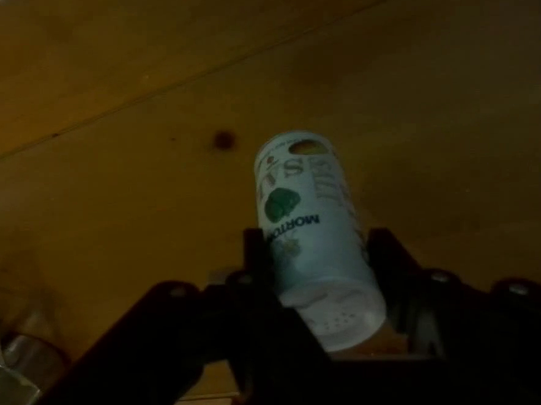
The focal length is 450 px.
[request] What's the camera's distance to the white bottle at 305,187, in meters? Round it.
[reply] 0.17
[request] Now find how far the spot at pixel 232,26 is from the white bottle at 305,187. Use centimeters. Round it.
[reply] 12
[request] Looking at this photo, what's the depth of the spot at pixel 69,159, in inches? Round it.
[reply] 12
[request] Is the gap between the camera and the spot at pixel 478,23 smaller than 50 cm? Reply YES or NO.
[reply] YES
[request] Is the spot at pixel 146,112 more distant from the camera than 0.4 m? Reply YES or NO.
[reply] NO
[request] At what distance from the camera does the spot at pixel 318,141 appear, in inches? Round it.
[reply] 7
